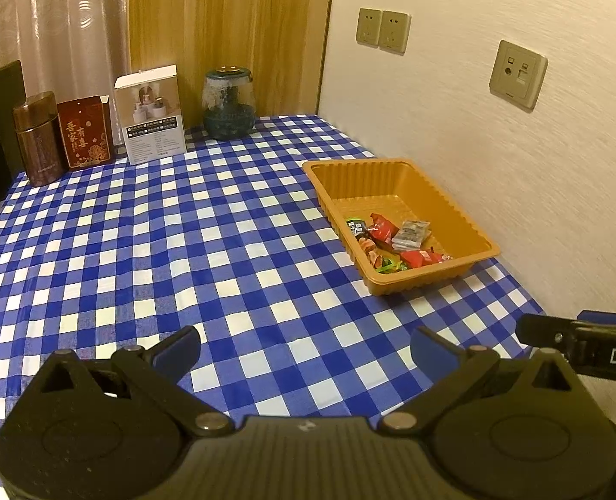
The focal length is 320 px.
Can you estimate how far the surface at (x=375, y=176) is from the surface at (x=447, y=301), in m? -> My estimate is 0.262 m.
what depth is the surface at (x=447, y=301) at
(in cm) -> Approximately 40.0 cm.
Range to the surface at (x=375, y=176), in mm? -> Depth: 556 mm.
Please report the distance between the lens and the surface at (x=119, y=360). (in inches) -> I'd estimate 3.1 in.
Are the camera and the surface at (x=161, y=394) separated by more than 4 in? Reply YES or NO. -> NO.
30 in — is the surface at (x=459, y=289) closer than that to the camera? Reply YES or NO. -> YES.
